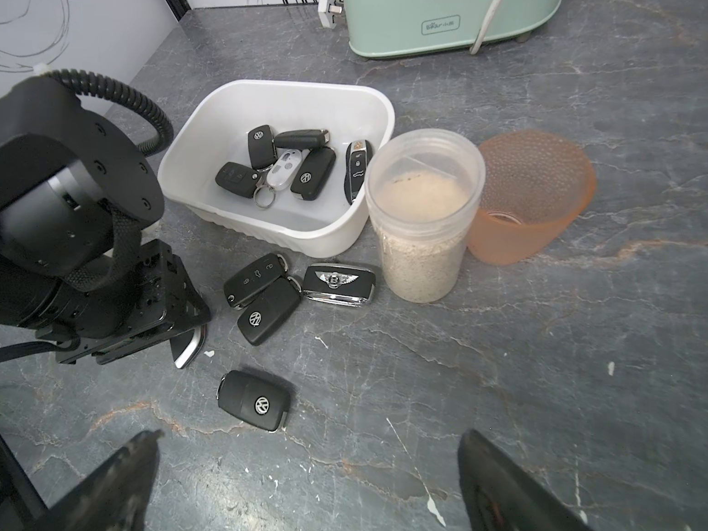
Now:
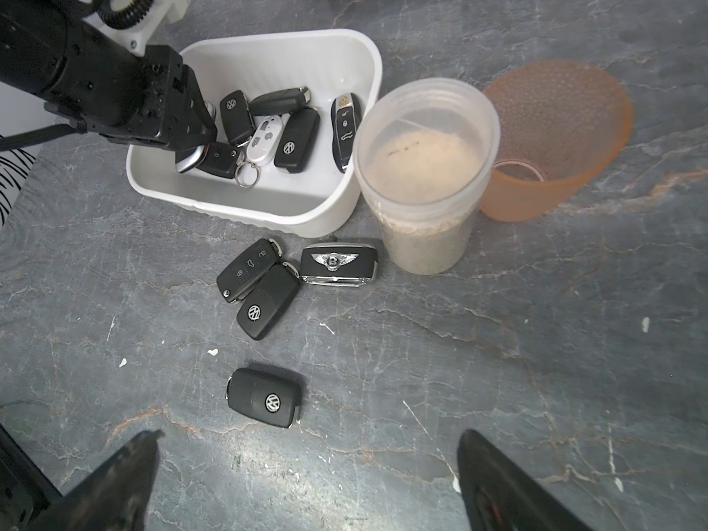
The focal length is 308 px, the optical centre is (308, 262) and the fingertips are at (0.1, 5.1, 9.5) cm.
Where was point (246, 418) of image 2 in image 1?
[233, 419]
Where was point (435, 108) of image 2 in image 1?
[436, 153]
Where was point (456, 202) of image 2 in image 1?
[447, 225]
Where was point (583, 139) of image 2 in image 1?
[559, 199]
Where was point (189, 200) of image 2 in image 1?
[209, 207]
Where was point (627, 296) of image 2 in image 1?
[595, 341]
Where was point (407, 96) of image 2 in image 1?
[413, 140]
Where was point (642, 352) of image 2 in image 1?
[607, 393]
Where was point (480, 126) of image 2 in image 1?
[470, 170]
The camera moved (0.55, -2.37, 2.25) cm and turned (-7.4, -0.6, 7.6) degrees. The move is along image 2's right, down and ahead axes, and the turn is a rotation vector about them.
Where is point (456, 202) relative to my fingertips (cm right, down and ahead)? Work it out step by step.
Match in image 1: (447, 225)
Lens distortion: small
With the camera's turn undone = (447, 225) rotated by (7.4, 0.6, -7.6) degrees = (446, 164)
Shift in y = 164 - 202 = -38 px
Pixels from centre = 164 - 262 = -98 px
Depth = (focal length · move down - pixels from centre · move ahead) / shift = (308 · (-2.37) - (-98) · 2.25) / (-38) = (-729.96 - (-220.5)) / (-38) = -509.46 / (-38) = 13.4 cm
Right of the camera ≈ 6.5 cm
Down from the camera ≈ -2.4 cm
Offset = (right, down, depth) - fingertips = (6.5, -2.4, 13.4) - (0.1, 5.1, 9.5) = (6.4, -7.5, 3.9) cm
If I closed now, would that point be between the fingertips? no
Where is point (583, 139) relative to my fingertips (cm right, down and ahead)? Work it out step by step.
Match in image 1: (559, 199)
Lens distortion: small
With the camera's turn undone = (559, 199) rotated by (7.4, 0.6, -7.6) degrees = (562, 120)
Shift in x = 562 - 583 = -21 px
Pixels from centre = 562 - 308 = 254 px
Depth = (focal length · move right - pixels from centre · move ahead) / shift = (308 · 0.55 - 254 · 2.25) / (-21) = (169.4 - 571.5) / (-21) = -402.1 / (-21) = 19.1 cm
Right of the camera ≈ 17.1 cm
Down from the camera ≈ -7.2 cm
Offset = (right, down, depth) - fingertips = (17.1, -7.2, 19.1) - (0.1, 5.1, 9.5) = (17.0, -12.3, 9.6) cm
If I closed now, would that point be between the fingertips? no
